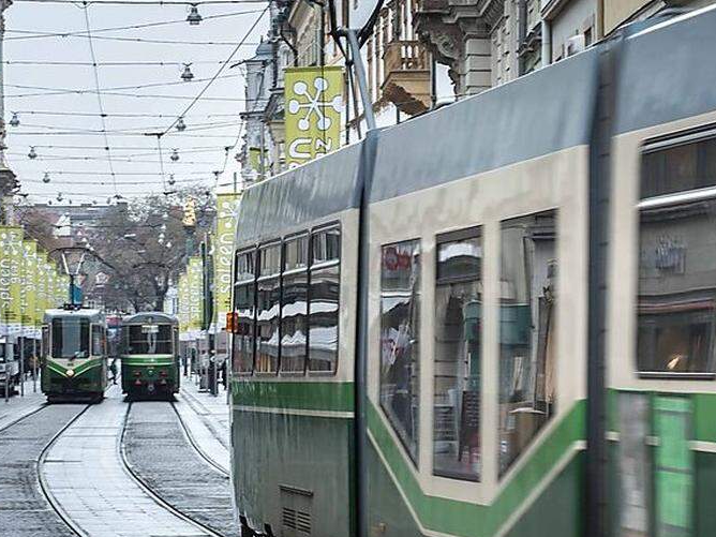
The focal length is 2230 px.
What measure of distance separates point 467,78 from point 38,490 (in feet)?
64.8

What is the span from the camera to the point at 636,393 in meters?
9.01

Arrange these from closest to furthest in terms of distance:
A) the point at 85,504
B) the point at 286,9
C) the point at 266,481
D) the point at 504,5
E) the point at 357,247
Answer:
the point at 357,247 < the point at 266,481 < the point at 85,504 < the point at 504,5 < the point at 286,9

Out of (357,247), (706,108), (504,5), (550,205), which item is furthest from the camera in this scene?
(504,5)

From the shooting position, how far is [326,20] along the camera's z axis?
7307cm

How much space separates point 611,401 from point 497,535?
1641mm

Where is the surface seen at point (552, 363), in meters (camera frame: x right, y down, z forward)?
(0.87, 0.43, 9.97)

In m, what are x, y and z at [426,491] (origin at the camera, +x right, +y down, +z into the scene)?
(0.37, 1.21, 12.09)

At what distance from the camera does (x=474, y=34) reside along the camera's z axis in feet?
151

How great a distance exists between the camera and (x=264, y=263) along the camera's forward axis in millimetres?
17317

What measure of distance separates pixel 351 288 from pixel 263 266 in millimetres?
3380

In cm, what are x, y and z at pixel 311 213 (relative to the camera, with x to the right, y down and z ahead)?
(-32, -38, 1545)

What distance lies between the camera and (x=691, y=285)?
8.56m

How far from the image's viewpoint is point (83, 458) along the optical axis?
3709cm

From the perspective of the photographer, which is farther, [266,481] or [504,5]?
[504,5]

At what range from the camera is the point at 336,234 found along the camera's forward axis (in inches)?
574

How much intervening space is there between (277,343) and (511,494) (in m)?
6.12

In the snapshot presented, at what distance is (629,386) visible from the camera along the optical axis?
9.08m

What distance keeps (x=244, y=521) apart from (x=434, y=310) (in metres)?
6.61

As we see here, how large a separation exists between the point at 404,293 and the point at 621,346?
11.8ft

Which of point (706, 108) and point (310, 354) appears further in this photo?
point (310, 354)

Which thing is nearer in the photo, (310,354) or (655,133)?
(655,133)

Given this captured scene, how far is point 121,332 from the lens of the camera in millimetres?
76391
